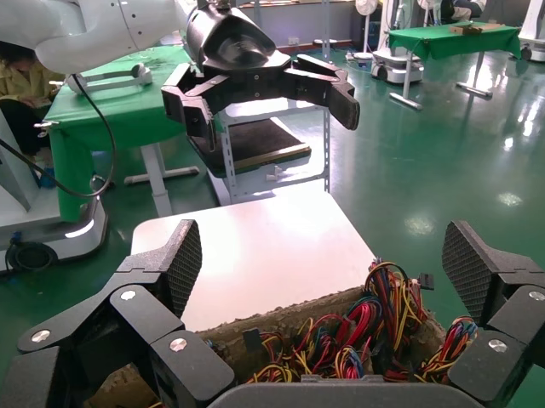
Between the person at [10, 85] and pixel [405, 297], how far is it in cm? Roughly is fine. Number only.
216
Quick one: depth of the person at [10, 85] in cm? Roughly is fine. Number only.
188
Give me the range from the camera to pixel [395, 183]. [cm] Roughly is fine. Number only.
214
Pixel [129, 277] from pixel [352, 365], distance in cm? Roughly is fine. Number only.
28
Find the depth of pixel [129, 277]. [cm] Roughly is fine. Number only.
11
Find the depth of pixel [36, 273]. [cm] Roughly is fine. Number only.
201
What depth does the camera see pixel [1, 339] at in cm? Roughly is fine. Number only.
168
